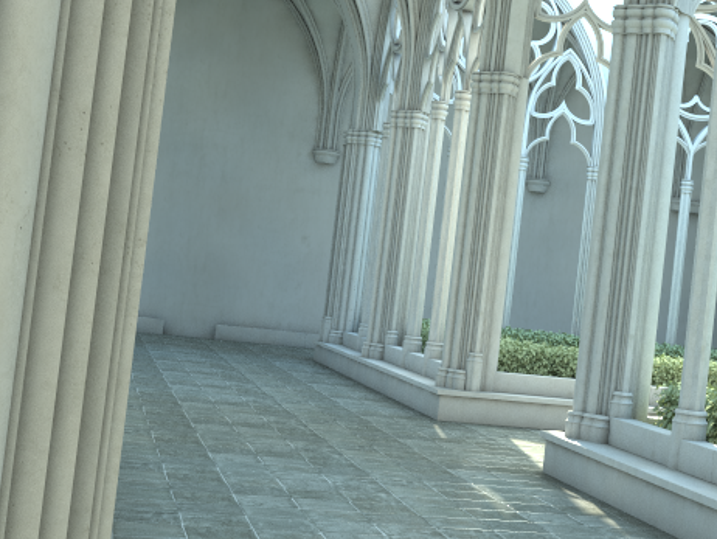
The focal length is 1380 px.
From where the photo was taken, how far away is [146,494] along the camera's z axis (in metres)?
8.91

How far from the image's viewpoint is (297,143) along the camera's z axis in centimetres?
2847

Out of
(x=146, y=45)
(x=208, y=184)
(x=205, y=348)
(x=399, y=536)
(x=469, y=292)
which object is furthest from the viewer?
(x=208, y=184)

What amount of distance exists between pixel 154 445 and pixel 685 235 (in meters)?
16.4

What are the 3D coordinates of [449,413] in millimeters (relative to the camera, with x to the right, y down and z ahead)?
(1039, 1646, 15724)

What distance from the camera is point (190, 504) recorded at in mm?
8713

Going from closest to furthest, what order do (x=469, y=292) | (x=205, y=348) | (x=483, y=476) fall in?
(x=483, y=476), (x=469, y=292), (x=205, y=348)

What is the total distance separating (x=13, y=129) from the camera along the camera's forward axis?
2269 mm

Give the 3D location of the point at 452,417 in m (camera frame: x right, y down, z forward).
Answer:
(1.07, 1.68, 15.73)

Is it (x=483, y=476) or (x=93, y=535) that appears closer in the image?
(x=93, y=535)

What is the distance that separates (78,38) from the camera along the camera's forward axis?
2381 millimetres

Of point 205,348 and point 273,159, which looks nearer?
point 205,348

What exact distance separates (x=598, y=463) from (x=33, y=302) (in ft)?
28.8

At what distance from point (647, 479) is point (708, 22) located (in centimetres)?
1785

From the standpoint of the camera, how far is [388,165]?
2061cm

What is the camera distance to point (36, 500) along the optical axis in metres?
2.38

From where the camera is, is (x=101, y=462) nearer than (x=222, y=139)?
Yes

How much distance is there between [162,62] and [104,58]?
0.12 metres

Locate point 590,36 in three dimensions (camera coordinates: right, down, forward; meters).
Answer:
(4.28, -4.31, 25.09)

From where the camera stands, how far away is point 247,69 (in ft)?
92.7

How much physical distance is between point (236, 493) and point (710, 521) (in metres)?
3.11

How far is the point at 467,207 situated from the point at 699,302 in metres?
6.33

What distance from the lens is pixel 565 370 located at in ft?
55.4
